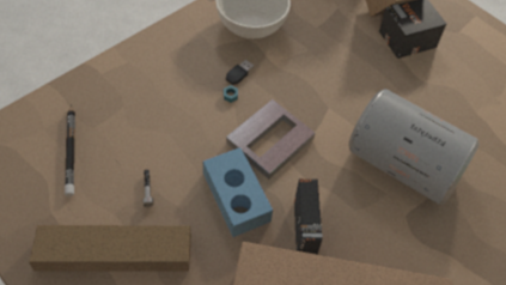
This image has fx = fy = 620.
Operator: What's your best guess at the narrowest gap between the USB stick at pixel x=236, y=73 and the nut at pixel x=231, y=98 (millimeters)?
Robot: 6
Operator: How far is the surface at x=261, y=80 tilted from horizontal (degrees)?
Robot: 0
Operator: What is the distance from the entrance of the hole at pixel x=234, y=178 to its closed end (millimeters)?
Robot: 17
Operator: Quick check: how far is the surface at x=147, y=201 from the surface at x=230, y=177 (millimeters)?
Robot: 83
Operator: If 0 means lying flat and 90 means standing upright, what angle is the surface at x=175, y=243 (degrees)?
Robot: 0
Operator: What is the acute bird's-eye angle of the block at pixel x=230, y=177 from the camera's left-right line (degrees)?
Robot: 65
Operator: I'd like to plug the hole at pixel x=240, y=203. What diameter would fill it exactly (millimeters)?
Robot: 20
